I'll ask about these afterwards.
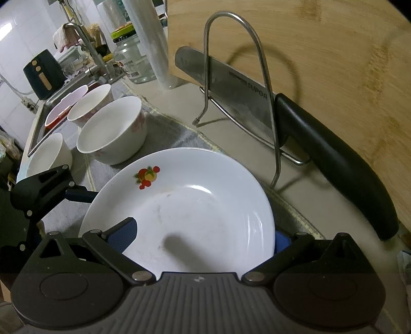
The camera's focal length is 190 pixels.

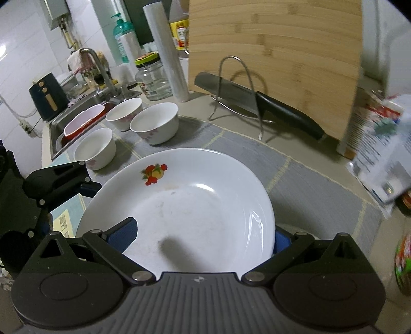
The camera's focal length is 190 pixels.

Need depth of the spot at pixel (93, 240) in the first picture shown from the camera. 76 millimetres
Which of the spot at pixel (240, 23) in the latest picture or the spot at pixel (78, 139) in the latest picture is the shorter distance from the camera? the spot at pixel (240, 23) in the latest picture
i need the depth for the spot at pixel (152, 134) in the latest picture 355 millimetres
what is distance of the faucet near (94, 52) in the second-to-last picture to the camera 524 millimetres
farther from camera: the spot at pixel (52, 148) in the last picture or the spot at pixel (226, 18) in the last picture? the spot at pixel (52, 148) in the last picture
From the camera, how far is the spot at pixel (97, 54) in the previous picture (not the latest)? 540 millimetres
